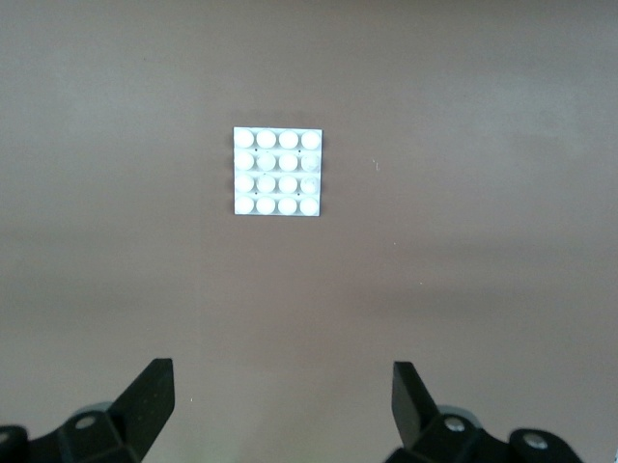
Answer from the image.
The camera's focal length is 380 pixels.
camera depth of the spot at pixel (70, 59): 51.6cm
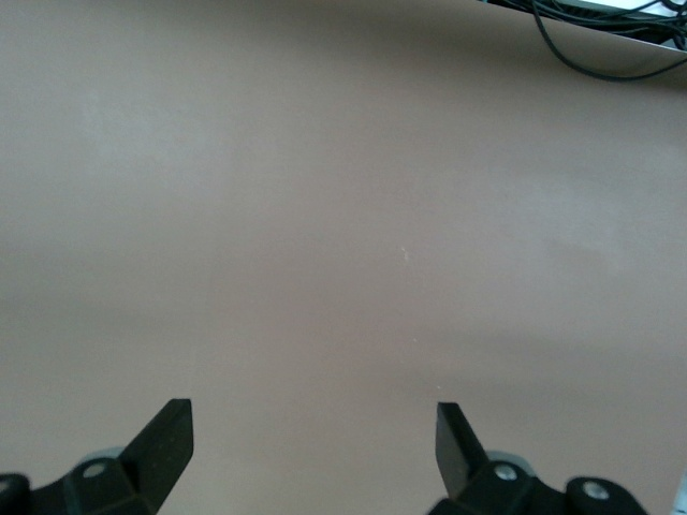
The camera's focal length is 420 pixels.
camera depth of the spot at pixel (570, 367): 60.6cm
